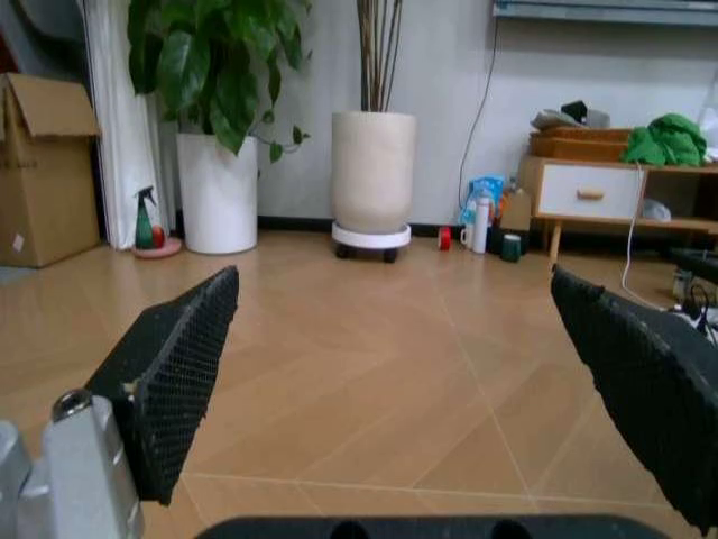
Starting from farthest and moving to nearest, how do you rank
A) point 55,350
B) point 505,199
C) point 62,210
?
point 505,199
point 62,210
point 55,350

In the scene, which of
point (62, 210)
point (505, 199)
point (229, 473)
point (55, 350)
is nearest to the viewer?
point (229, 473)

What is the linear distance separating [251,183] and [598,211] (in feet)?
5.632

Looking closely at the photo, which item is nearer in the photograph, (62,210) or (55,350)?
(55,350)

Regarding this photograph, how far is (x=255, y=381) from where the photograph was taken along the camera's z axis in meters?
0.864

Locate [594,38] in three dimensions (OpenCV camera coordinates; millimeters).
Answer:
(1290, -946, 1936)

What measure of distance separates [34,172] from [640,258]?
2.856m

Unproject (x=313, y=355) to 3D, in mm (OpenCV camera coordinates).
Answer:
(-115, 169, 975)

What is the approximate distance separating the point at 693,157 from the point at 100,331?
2.548 metres

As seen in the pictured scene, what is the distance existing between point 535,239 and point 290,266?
144.1 cm

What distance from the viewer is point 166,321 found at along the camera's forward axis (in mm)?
89

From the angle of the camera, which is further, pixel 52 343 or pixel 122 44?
pixel 122 44

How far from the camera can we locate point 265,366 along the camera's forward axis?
3.004ft

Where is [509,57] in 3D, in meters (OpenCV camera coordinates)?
(0.844, -0.880, 1.969)

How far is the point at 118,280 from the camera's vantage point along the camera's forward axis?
1.359 m

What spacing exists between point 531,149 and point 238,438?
195.0 cm

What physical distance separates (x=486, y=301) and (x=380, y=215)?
1.761ft

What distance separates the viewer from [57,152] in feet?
4.792

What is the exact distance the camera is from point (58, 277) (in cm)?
136.0

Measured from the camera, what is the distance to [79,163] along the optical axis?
1566 millimetres

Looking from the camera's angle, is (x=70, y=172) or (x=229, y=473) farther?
(x=70, y=172)

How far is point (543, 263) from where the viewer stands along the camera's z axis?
1.792 metres

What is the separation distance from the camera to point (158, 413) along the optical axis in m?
0.076
